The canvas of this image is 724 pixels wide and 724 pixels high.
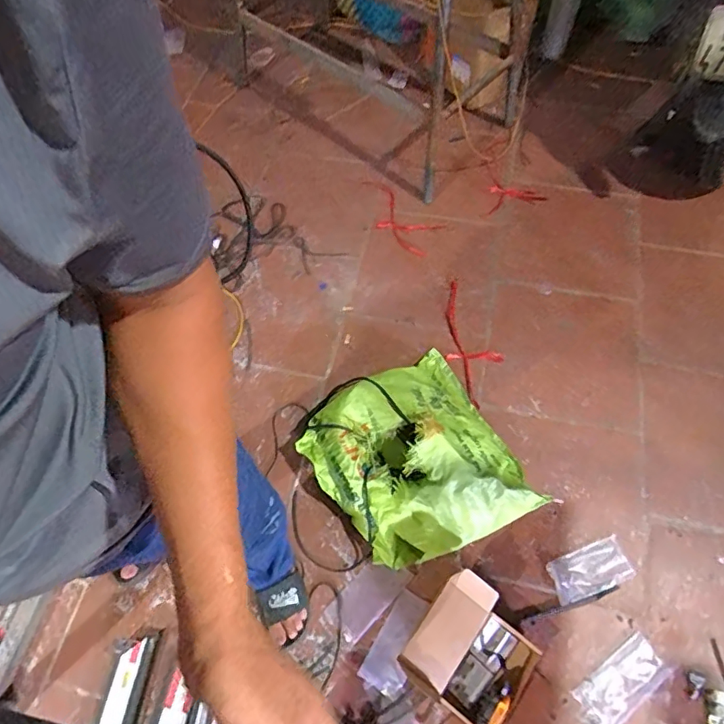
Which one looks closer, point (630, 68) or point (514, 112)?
point (514, 112)

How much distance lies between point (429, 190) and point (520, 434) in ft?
2.494

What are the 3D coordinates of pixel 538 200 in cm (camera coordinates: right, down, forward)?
(53.3, -49.0, 156.8)

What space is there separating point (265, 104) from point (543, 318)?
1178 mm

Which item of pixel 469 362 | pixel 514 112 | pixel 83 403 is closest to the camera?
pixel 83 403

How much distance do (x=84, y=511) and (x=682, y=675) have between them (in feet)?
3.901

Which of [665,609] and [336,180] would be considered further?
[336,180]

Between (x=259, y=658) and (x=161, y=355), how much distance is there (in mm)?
201

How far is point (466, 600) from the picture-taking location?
102.8 centimetres

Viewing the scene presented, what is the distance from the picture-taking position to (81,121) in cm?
17.7

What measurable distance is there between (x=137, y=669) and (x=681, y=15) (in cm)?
218.6

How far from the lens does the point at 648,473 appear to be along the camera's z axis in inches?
47.40

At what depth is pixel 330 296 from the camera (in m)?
1.447

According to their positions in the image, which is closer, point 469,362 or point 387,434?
point 387,434

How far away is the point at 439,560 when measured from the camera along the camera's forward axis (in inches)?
45.26

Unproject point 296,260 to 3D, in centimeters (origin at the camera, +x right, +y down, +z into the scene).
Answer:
(-19.0, -29.5, 150.6)

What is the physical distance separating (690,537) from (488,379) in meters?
0.570

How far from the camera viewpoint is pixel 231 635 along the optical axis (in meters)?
0.315

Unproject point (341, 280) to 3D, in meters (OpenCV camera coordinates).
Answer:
(-0.059, -0.235, 1.489)

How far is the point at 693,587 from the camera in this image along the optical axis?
111.7 centimetres

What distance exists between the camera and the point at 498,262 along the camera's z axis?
5.127 ft

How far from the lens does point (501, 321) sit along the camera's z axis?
1.408m

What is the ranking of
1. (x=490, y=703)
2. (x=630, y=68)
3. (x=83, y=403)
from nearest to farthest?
(x=83, y=403) < (x=490, y=703) < (x=630, y=68)
